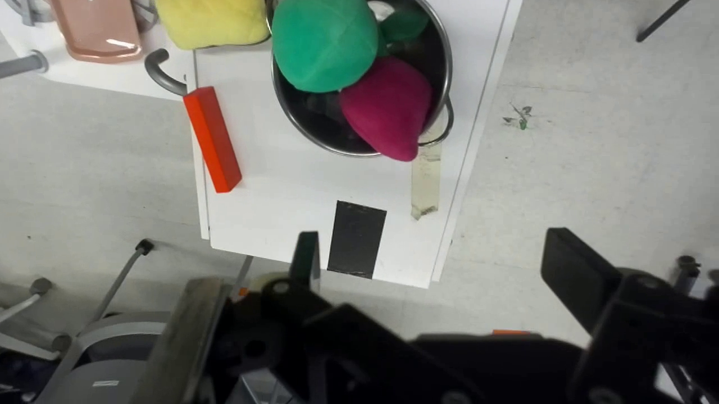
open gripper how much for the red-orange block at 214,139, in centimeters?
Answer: 2.7
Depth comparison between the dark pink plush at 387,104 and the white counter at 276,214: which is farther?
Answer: white counter
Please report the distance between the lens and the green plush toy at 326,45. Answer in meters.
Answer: 0.225
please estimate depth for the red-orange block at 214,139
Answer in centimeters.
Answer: 35.1
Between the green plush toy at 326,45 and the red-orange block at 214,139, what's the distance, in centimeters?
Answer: 16.7
